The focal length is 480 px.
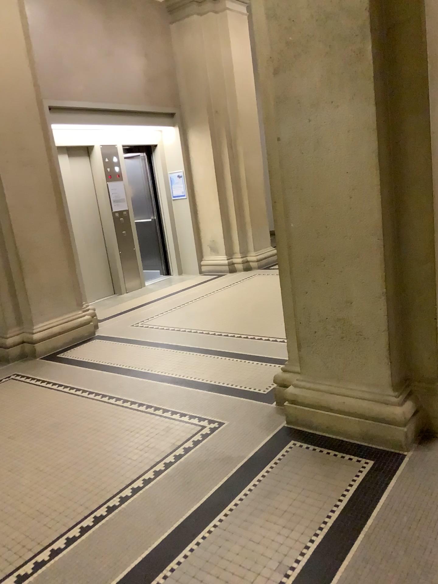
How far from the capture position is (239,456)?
8.51 ft

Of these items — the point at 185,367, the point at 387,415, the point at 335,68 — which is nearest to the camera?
the point at 335,68

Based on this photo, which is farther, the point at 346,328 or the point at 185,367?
the point at 185,367

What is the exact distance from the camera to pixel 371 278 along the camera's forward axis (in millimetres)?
2449

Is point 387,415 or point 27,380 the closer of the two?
point 387,415

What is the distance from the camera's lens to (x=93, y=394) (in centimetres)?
369

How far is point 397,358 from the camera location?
8.59ft

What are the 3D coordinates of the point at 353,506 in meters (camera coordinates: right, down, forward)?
(0.58, 0.95, 2.08)

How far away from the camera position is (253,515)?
6.91 feet

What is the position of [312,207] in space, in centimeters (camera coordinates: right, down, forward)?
(50, -41, 254)

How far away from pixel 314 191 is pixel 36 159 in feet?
11.2

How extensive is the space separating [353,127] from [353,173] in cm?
21

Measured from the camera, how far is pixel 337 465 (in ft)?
7.88

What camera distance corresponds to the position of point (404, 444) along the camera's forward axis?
2.43m

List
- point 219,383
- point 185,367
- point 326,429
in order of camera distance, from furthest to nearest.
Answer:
point 185,367 → point 219,383 → point 326,429

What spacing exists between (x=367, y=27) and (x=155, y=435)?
245 centimetres

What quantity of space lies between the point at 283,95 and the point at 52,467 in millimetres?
2378

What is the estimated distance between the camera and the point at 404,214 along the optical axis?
96.7 inches

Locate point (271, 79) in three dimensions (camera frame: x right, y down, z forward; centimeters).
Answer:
(28, -109, 257)

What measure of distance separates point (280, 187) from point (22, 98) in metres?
3.24

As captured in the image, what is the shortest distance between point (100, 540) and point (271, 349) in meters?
2.41

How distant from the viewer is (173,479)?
246 centimetres

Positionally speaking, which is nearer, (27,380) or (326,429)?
(326,429)
